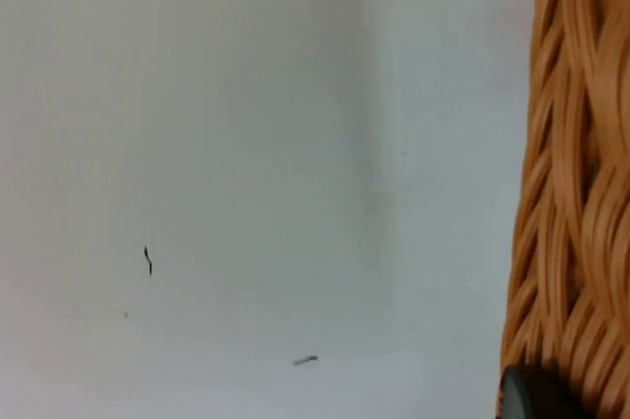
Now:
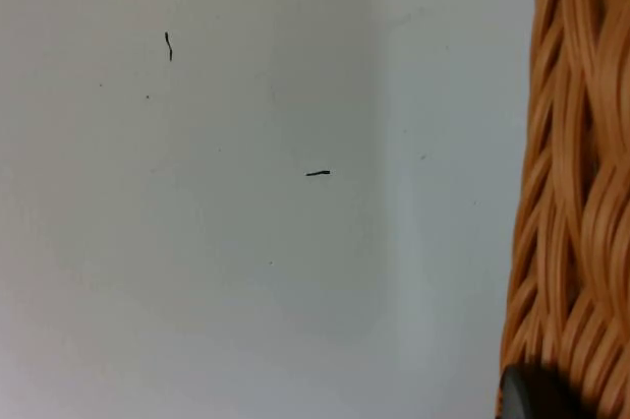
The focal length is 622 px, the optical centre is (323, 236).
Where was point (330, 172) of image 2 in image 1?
[318, 357]
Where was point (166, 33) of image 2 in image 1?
[145, 248]
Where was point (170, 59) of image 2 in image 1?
[150, 273]
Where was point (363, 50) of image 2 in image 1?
[349, 234]
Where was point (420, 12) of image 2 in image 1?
[405, 189]
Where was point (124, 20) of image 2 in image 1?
[97, 241]
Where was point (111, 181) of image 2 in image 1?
[85, 411]
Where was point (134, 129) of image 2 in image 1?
[110, 352]
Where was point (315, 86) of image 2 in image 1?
[301, 278]
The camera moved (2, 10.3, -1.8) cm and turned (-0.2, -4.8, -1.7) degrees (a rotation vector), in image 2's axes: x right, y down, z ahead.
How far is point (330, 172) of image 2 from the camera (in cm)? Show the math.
Match in image 1: (318, 357)
Lens distortion: small
Corrected for the turn = (318, 357) rotated by (0.2, 4.8, 1.7) degrees = (367, 356)
Parallax in y = 356 - 172 = 184 px
Pixels from centre = 356 - 236 = 120 px
Depth = (focal length * move down - pixels from centre * move ahead) / parallax = (622 * 10.3 - 120 * (-1.8)) / 184 = (6406.6 - (-216)) / 184 = 6622.6 / 184 = 36.0 cm
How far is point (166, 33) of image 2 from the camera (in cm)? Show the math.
Match in image 1: (145, 248)
Lens distortion: small
Corrected for the turn = (145, 248) rotated by (0.2, 4.8, 1.7) degrees = (200, 241)
Parallax in y = 241 - 33 = 208 px
Pixels from centre = 241 - 236 = 5 px
Depth = (focal length * move down - pixels from centre * move ahead) / parallax = (622 * 10.3 - 5 * (-1.8)) / 208 = (6406.6 - (-9)) / 208 = 6415.6 / 208 = 30.8 cm
